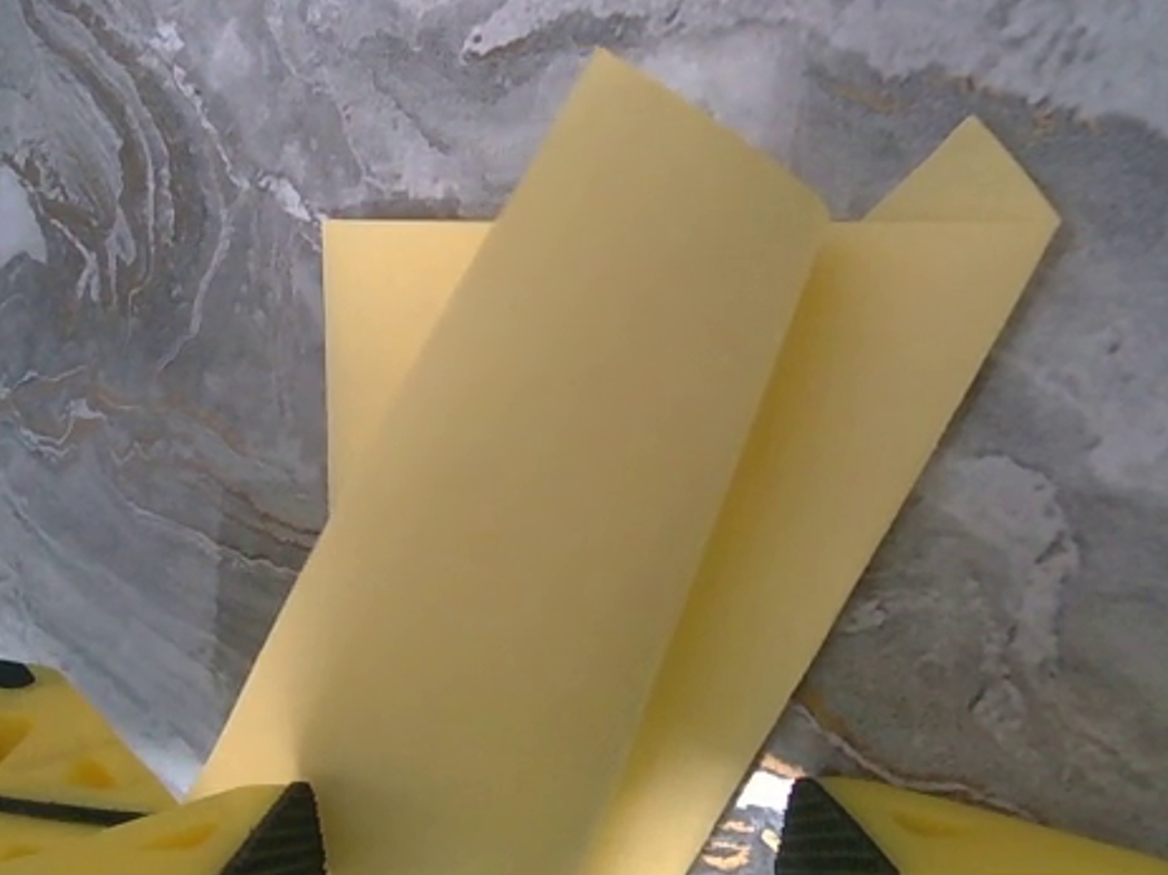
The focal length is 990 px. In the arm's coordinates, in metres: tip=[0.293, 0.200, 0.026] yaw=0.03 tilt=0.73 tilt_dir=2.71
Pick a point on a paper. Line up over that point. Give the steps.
Paper: pixel (455, 672)
Where the gripper would land: (578, 811)
Offset right in the picture ≈ -0.010 m
Offset up in the picture ≈ 0.014 m
Picture right, in the arm's axes = (cos(yaw), sin(yaw)) = (cos(0.03), sin(0.03)) = (1.000, 0.030)
Picture up, in the arm's axes = (-sin(yaw), cos(yaw)) = (-0.030, 1.000)
Move = offset right × picture right + offset up × picture up = -0.010 × (1.000, 0.030) + 0.014 × (-0.030, 1.000) = (-0.010, 0.014) m
Goal = tip + move = (0.293, 0.200) + (-0.010, 0.014) = (0.283, 0.214) m
Distance to move = √((-0.010)² + 0.014²) = 0.017 m
Already lined up (within 0.02 m)? 0.017 < 0.02, so yes
